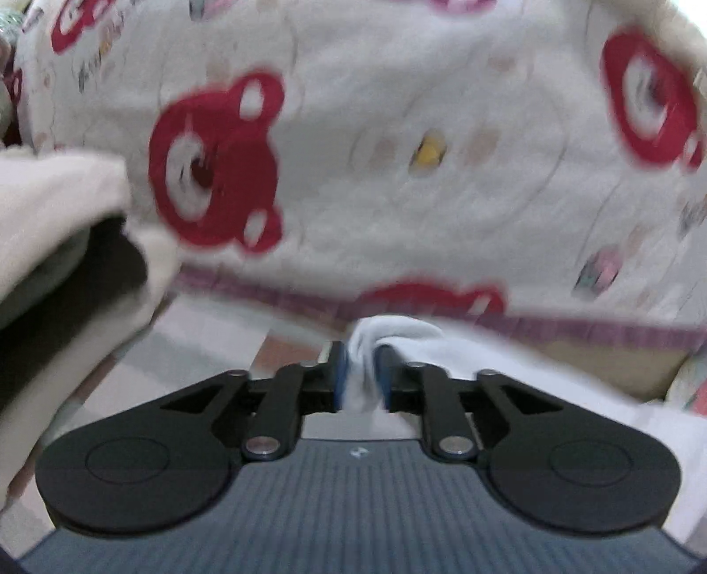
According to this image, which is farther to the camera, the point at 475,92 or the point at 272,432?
the point at 475,92

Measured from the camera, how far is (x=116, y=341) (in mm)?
281

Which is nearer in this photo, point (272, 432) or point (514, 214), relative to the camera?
point (272, 432)

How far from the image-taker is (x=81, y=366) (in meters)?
0.229

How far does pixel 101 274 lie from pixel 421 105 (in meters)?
0.371

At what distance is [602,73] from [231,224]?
1.683ft

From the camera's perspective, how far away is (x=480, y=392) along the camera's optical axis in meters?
0.085

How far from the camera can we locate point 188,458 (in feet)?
0.169

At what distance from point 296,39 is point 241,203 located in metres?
0.214

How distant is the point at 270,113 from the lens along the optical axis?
339 millimetres

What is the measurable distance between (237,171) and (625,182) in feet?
1.613

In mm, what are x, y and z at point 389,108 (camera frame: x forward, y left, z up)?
(322, -34, 178)

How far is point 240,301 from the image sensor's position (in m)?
0.399

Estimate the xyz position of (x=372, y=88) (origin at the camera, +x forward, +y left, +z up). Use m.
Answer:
(0.314, -0.015, 0.198)

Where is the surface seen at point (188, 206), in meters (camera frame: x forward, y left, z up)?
(0.409, 0.234, 0.094)

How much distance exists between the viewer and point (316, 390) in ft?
0.300

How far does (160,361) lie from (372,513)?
1.052ft

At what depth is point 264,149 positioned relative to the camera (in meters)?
0.361

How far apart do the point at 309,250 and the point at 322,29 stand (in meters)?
0.267

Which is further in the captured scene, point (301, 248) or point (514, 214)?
point (301, 248)

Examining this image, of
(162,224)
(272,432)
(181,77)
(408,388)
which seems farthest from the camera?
(162,224)

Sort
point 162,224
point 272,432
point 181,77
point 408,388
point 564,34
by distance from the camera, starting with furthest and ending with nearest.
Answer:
point 162,224
point 181,77
point 564,34
point 408,388
point 272,432

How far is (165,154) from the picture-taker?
37.8cm
